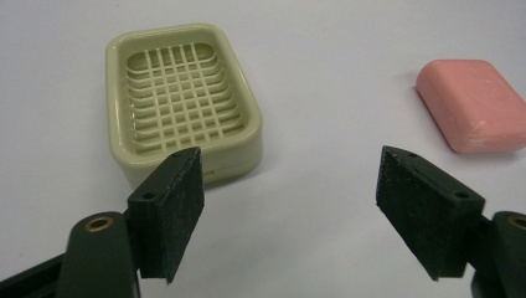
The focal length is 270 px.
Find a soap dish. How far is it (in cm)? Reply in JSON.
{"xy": [184, 103], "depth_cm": 18.1}
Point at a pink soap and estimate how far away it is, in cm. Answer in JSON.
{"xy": [475, 103], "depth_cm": 18.2}
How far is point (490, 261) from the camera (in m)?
0.061
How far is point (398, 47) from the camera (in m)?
0.261
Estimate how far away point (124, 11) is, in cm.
26.8
